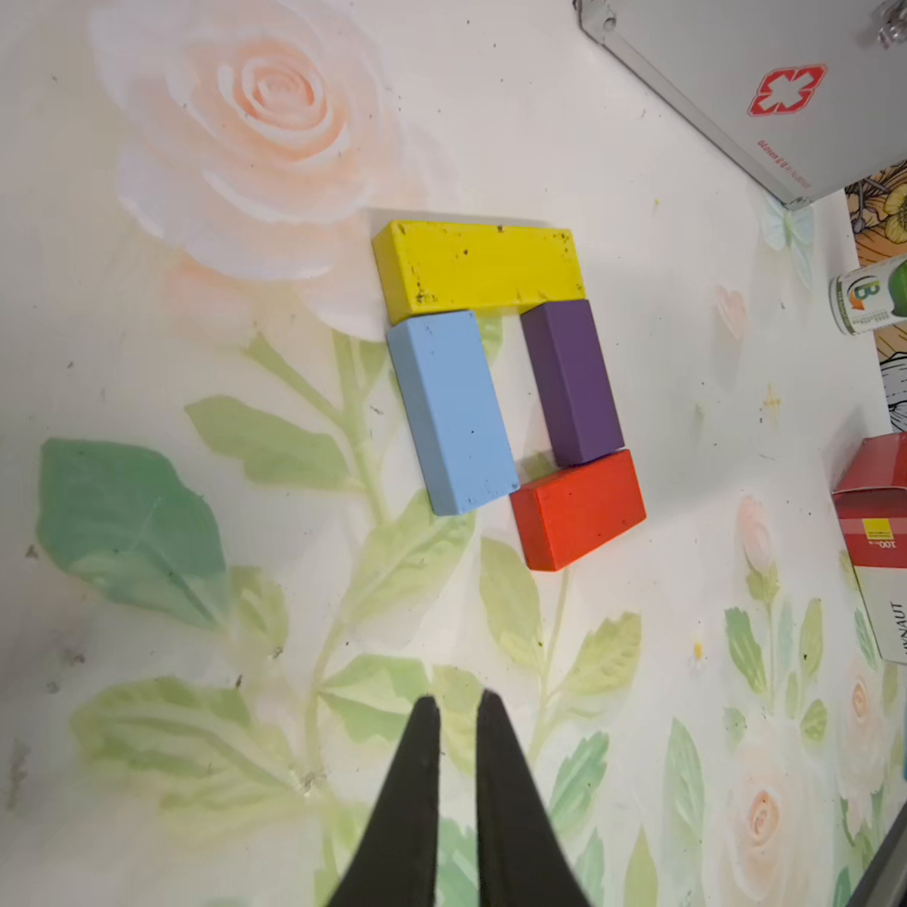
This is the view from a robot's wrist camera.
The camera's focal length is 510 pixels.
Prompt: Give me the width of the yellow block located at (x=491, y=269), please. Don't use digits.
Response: three centimetres

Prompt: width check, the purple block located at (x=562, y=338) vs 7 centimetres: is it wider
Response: no

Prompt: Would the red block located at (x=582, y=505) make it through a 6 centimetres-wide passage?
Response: yes

